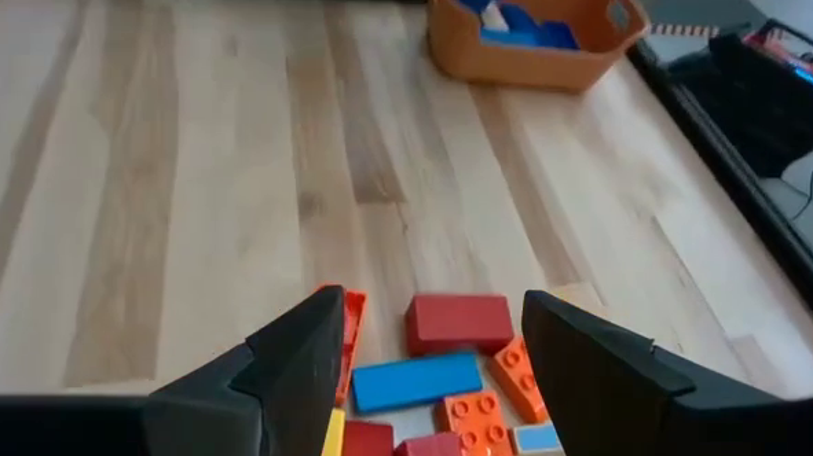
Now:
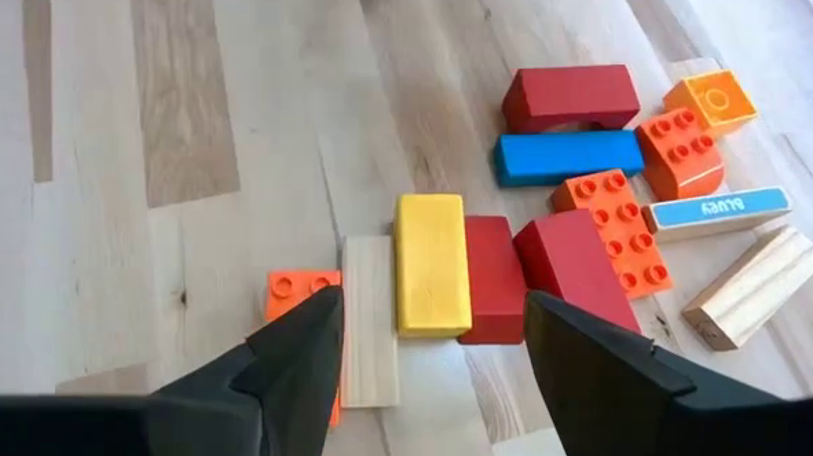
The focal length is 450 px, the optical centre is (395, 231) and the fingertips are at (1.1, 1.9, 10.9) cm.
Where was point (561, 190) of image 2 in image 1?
[437, 410]
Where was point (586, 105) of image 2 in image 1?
[467, 331]
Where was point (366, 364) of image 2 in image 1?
out of view
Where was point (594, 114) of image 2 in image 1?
[473, 340]
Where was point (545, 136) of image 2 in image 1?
[418, 361]
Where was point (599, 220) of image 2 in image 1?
[468, 442]
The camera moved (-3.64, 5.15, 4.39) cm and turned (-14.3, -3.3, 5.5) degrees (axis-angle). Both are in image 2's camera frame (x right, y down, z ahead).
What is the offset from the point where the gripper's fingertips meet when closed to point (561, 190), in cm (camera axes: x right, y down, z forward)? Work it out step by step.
Match in image 1: (437, 410)
Lens distortion: small
Without the rotation = (437, 410) rotated by (14.3, 3.3, -5.5) degrees = (471, 285)
Disparity in y = 285 - 190 = 95 px
Pixels from centre = 285 - 231 = 54 px
Depth = (focal length × move down - pixels from centre × move ahead) / disparity = (450 × 5.15 - 54 × 4.39) / 95 = (2317.5 - 237.06) / 95 = 2080.44 / 95 = 21.9 cm
Right of the camera = (x - centre x) × depth / focal length = (561 - 395) × 21.9 / 450 = 8.1 cm
Down from the camera = (y - centre y) × depth / focal length = (190 - 231) × 21.9 / 450 = -2.0 cm
From the fingertips = (right, down, depth) - fingertips = (8.1, -2.0, 21.9) - (1.1, 1.9, 10.9) = (7.0, -3.9, 11.0) cm
Between the fingers? no
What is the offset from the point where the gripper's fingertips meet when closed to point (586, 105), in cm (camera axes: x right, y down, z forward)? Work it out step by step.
Match in image 1: (467, 331)
Lens distortion: small
Without the rotation = (467, 331) rotated by (14.3, 3.3, -5.5) degrees = (496, 209)
Disparity in y = 209 - 105 = 104 px
Pixels from centre = 209 - 231 = -22 px
Depth = (focal length × move down - pixels from centre × move ahead) / disparity = (450 × 5.15 - (-22) × 4.39) / 104 = (2317.5 - (-96.58)) / 104 = 2414.08 / 104 = 23.2 cm
Right of the camera = (x - centre x) × depth / focal length = (586 - 395) × 23.2 / 450 = 9.8 cm
Down from the camera = (y - centre y) × depth / focal length = (105 - 231) × 23.2 / 450 = -6.5 cm
From the fingertips = (right, down, depth) - fingertips = (9.8, -6.5, 23.2) - (1.1, 1.9, 10.9) = (8.7, -8.4, 12.3) cm
Between the fingers? no
